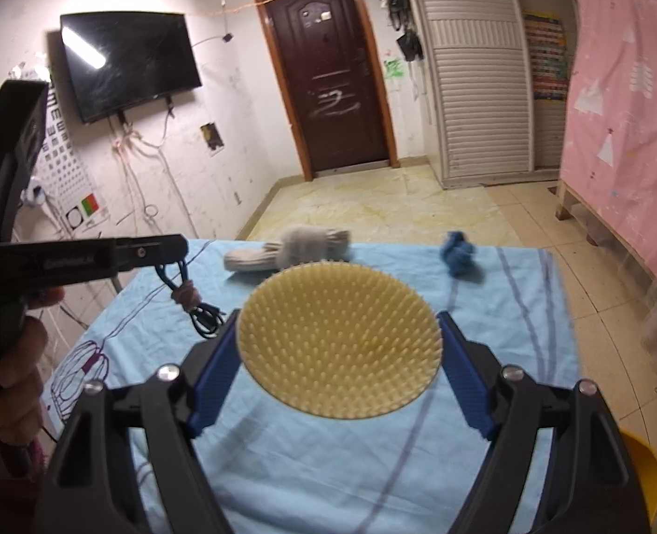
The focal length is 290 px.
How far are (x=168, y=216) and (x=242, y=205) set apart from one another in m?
0.813

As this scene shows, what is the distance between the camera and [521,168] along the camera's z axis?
1703mm

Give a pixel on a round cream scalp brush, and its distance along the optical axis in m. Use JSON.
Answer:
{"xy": [340, 337], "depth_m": 0.099}

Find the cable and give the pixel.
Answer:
(190,298)

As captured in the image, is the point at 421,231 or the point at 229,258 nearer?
the point at 229,258

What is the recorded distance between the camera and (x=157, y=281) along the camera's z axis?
0.386 meters

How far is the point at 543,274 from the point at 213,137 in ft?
6.515

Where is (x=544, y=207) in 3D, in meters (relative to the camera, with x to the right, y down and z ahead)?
(1.410, -0.364, 1.457)

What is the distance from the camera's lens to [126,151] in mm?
990

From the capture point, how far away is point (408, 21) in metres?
1.296

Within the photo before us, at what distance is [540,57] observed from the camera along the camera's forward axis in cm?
116.4

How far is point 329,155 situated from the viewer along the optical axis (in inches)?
100.45

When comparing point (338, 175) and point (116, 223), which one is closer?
point (116, 223)

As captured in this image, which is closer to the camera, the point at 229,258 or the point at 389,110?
the point at 229,258

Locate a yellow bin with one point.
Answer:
(641, 473)

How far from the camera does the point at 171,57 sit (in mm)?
1107

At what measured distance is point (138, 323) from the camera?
1.031ft

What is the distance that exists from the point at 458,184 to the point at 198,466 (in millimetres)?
2174

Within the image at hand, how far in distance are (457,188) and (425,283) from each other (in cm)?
193.3

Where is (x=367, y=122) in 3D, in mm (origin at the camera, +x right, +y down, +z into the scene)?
(342, -1280, 2322)
